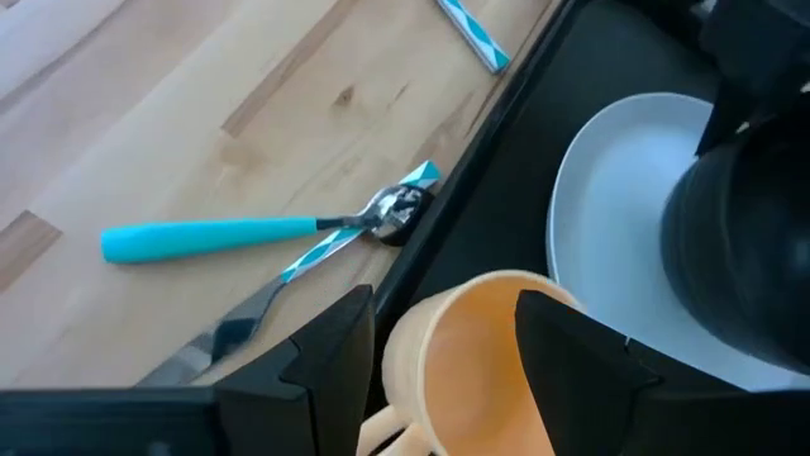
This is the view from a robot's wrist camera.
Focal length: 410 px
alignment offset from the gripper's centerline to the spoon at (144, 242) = 15.0 centimeters to the left, 2.3 centimeters down
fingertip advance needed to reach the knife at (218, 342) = 9.1 centimeters
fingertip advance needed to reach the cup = 9.1 centimeters
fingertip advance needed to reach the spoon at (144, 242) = 10.4 centimeters
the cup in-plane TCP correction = 2.1 centimeters to the right, 12.0 centimeters down
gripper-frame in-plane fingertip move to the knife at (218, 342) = 11.4 centimeters to the left, 7.7 centimeters down
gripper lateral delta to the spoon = 15.0 centimeters to the left
